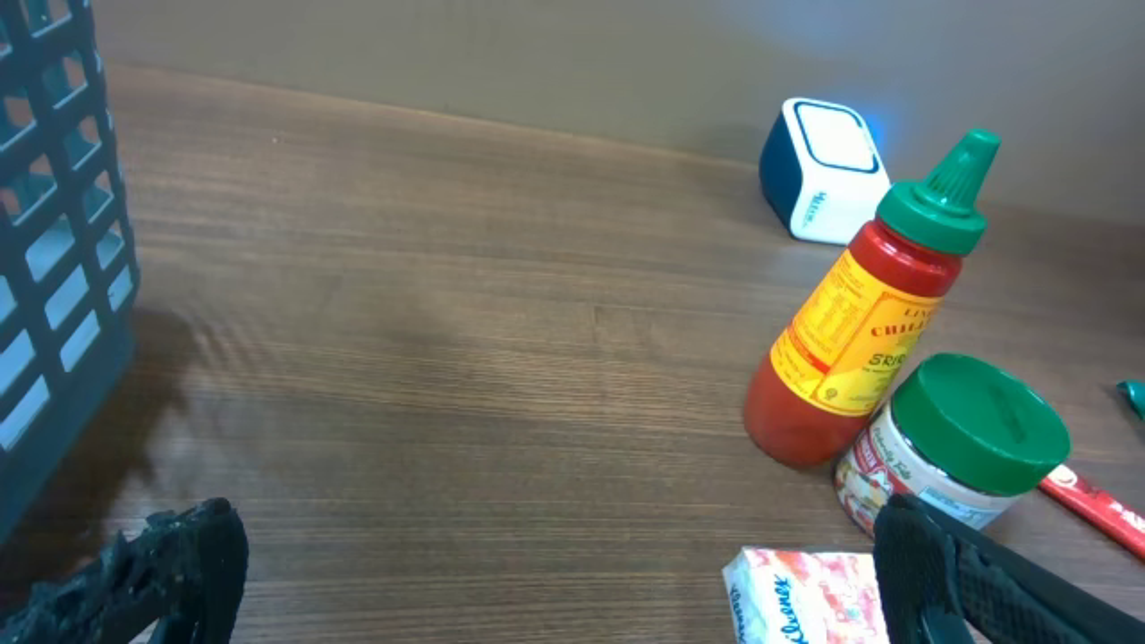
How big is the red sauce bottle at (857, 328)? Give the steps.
Actual span ≈ 18.1 cm
Opposite edges: (770, 456), (991, 134)
Apparent span = √((991 - 770)² + (456 - 134)²) = 391 px
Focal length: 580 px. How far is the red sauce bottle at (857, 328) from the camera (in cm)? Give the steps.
Distance from the camera = focal length × actual span / apparent span = 580 × 18.1 / 391 = 26.8 cm
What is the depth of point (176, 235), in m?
0.367
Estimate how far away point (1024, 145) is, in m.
0.647
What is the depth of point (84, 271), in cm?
22.6
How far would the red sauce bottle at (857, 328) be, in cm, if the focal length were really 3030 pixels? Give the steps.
Distance from the camera = focal length × actual span / apparent span = 3030 × 18.1 / 391 = 140.3 cm
